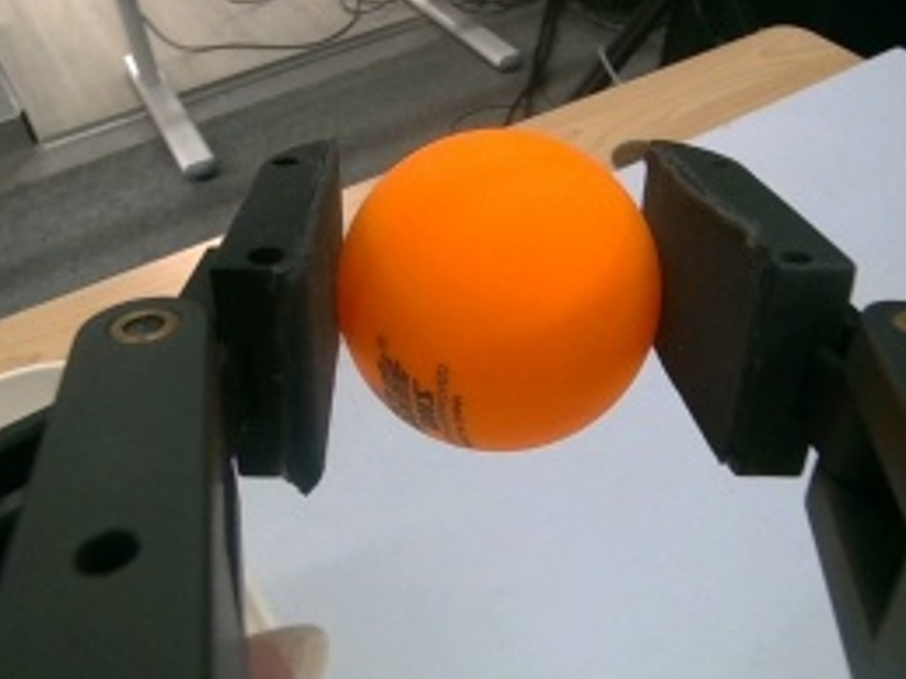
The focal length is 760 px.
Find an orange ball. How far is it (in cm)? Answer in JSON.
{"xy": [498, 285], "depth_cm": 9.7}
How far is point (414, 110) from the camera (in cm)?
176.2
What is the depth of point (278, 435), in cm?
8.7
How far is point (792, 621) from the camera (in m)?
0.290
